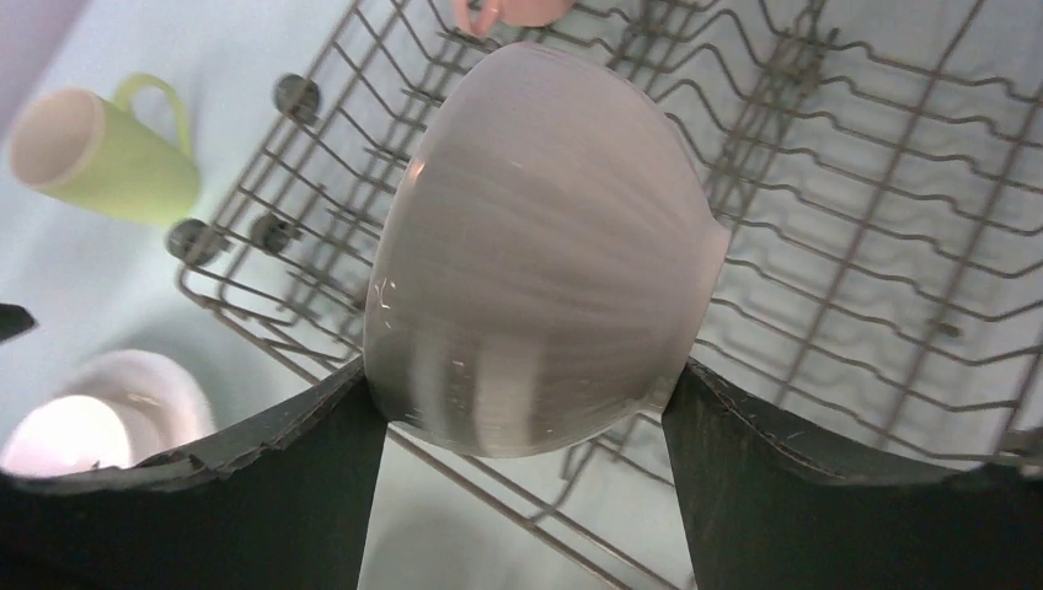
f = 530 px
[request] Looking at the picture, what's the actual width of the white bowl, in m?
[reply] 0.073 m
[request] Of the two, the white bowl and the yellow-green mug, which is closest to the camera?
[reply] the white bowl
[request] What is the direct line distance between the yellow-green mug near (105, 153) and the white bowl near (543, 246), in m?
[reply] 0.410 m
